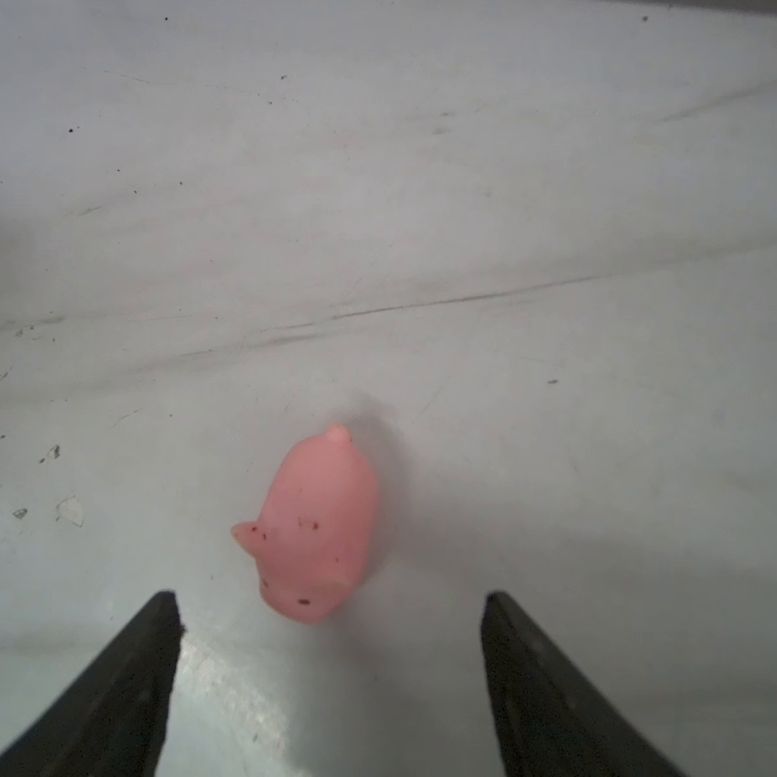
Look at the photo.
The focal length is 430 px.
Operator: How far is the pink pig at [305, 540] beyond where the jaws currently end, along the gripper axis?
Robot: Looks like 1.7 cm.
